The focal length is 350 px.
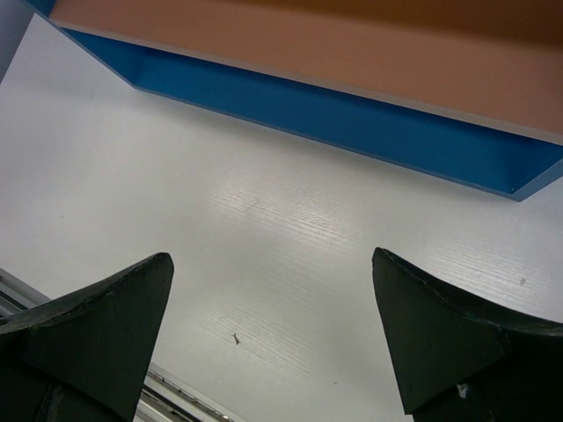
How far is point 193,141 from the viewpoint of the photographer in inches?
17.68

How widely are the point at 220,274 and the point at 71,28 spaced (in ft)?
1.010

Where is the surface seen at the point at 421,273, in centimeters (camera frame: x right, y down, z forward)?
(4.4, 1.9, 10.9)

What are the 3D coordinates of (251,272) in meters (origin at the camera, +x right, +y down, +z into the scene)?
(-0.036, 0.066, 0.393)

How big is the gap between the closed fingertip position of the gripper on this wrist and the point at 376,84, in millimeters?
162

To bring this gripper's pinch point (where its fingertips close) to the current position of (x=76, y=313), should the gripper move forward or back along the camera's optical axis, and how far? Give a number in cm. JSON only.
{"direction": "back", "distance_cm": 6.6}

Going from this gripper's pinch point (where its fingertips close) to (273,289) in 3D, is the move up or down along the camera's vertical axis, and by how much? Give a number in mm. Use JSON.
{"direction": "down", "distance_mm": 64}

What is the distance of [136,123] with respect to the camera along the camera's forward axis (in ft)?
1.578

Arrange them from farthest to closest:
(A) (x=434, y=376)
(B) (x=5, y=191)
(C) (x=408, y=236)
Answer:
(B) (x=5, y=191) → (C) (x=408, y=236) → (A) (x=434, y=376)

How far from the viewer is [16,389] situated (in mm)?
64

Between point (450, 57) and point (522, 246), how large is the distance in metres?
0.197

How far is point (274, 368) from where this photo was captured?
1.198ft

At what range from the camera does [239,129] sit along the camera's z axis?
43.3cm

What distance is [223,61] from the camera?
29.3 cm

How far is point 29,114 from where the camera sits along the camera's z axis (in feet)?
1.795

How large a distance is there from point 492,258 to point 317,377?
0.679ft

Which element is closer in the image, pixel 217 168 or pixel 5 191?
pixel 217 168

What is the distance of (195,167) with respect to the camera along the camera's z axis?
44.0 cm

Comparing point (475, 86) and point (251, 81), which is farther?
point (251, 81)

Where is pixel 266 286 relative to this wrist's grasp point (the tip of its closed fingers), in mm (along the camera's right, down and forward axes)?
(-14, 61, 236)

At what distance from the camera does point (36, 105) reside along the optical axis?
546 mm

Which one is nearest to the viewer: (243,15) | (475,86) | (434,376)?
(434,376)

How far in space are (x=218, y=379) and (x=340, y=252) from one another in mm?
194

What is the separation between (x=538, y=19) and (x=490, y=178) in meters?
0.147

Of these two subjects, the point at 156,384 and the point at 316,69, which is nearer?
the point at 316,69

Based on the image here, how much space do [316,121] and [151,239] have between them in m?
0.250

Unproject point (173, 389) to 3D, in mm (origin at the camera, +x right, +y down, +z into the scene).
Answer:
(-124, 201, 392)
